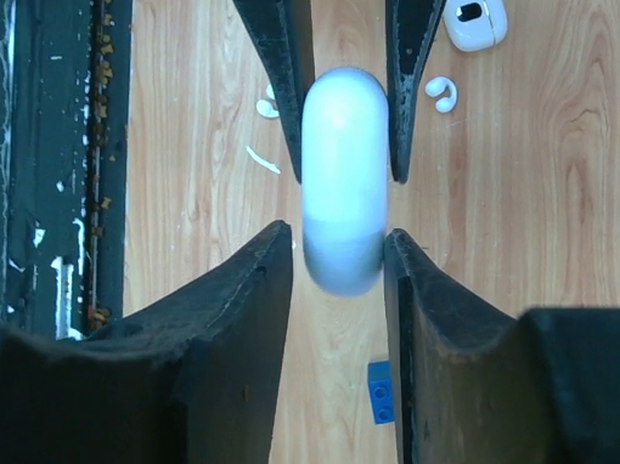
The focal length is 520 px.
How far should I advance the hand so its fingertips are level with the earbud at [439, 83]? I need it in cm. No need to be exact.
Answer: 23
If the gripper moves 47 cm in the direction it points, is it still short of the thin white scrap at [266, 164], or not? True or false?
Answer: False.
To get my fingers lined up with the thin white scrap at [266, 164], which way and how far do I move sideways? I need it in cm. No need to be exact.
Answer: left by 7
How far must I translate sideways so my jaws align with the earbud at [439, 83]? I need it in cm. No need to be exact.
Answer: right by 7
